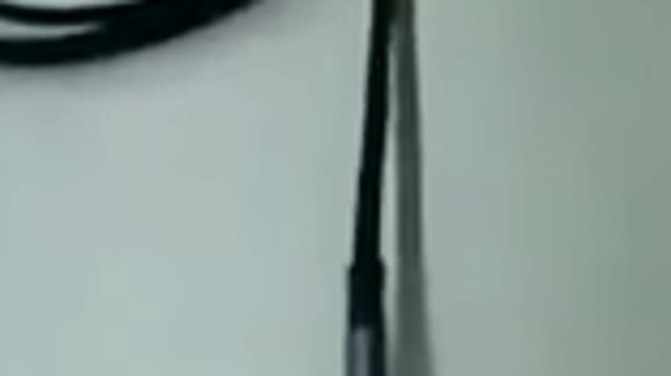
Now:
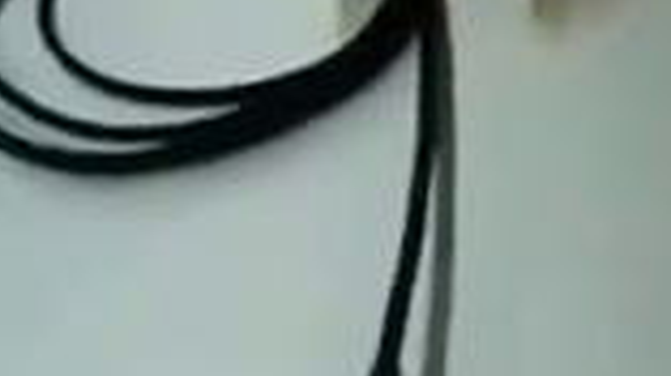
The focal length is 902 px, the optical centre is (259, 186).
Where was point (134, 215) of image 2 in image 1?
[85, 106]
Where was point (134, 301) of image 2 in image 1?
[89, 201]
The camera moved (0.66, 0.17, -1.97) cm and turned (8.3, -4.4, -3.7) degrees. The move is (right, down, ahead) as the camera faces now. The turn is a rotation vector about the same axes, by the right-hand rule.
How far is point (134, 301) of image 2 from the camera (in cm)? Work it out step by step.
In image 1: (89, 201)
Lens distortion: small
With the camera's turn undone = (89, 201) rotated by (-8.3, 4.4, 3.7) degrees = (153, 323)
Disparity in y = 323 - 301 = 22 px
Pixels from centre = 323 - 186 = 137 px
Depth = (focal length * move down - pixels from centre * move ahead) / disparity = (902 * 0.17 - 137 * (-1.97)) / 22 = (153.34 - (-269.89)) / 22 = 423.23 / 22 = 19.2 cm
